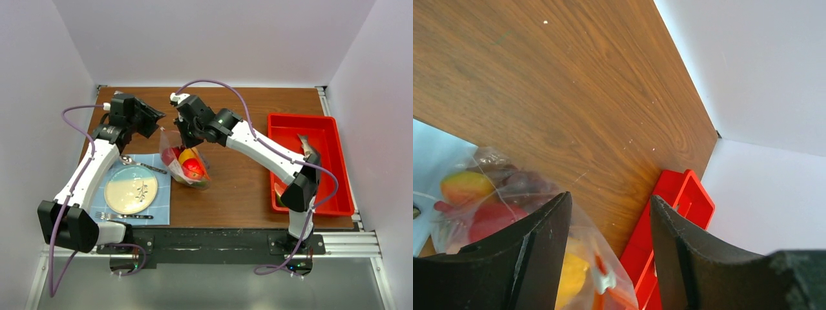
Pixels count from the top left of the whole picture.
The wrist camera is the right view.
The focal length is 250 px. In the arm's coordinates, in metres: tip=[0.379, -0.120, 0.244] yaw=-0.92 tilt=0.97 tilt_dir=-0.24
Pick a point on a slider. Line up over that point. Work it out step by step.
Slider: at (605, 281)
Where the gripper would land: (467, 139)
Offset right in the picture ≈ -0.014 m (measured in the arm's xy plane; from this camera angle, the point appears right of the landing spot)
Offset up in the picture ≈ -0.045 m
Picture right, in the arm's axes = (cos(yaw), sin(yaw)) = (cos(-0.92), sin(-0.92)) = (0.606, -0.796)
Picture up, in the arm's axes = (-sin(yaw), cos(yaw)) = (0.796, 0.606)
Move = offset right × picture right + offset up × picture up = -0.014 × (0.606, -0.796) + (-0.045) × (0.796, 0.606) = (-0.044, -0.016) m
Goal = tip + move = (0.379, -0.120) + (-0.044, -0.016) = (0.335, -0.136) m
Length of the move = √((-0.044)² + (-0.016)²) = 0.047 m
Already lined up (within 0.02 m)? 0.047 ≥ 0.02, so no
